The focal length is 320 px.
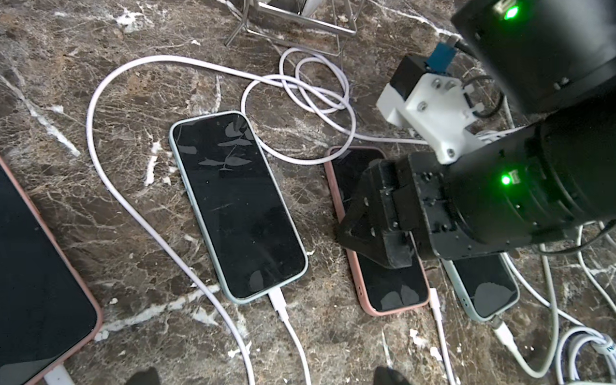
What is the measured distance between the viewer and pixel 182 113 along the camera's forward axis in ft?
0.919

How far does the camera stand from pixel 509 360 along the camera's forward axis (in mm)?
338

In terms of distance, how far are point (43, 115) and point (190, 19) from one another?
0.560 ft

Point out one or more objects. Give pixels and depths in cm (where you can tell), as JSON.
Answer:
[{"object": "mint-cased phone", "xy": [236, 204], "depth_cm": 26.1}, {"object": "white charging cable", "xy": [277, 301]}]

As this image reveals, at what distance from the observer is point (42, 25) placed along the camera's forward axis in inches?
9.92

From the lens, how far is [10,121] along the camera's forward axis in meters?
0.215

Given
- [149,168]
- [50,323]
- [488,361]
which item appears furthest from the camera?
[488,361]

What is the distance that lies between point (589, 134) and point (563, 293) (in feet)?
1.091

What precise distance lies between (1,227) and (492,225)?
0.977 ft

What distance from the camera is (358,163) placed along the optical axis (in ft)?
1.126

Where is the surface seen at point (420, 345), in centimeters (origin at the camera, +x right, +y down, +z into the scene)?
(9.7, 12.6, 30.0)

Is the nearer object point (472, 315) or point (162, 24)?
point (162, 24)

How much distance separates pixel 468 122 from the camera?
22.7 cm

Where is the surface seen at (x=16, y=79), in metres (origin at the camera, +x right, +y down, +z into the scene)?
(-0.228, -0.083, 0.227)

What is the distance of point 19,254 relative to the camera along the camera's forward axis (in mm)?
182

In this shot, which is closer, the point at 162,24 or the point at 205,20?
the point at 162,24

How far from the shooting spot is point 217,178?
0.862ft

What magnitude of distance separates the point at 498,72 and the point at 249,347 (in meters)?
0.214
